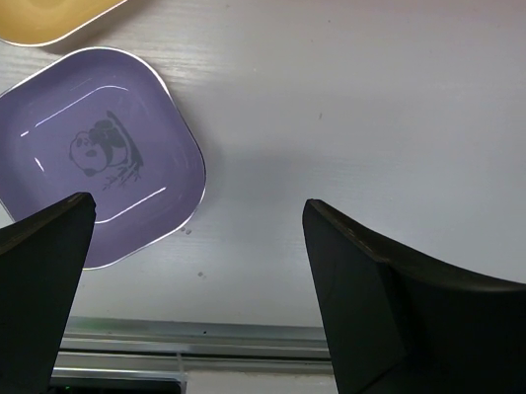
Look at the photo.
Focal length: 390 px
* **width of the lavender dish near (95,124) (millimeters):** 141
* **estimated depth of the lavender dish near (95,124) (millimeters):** 300
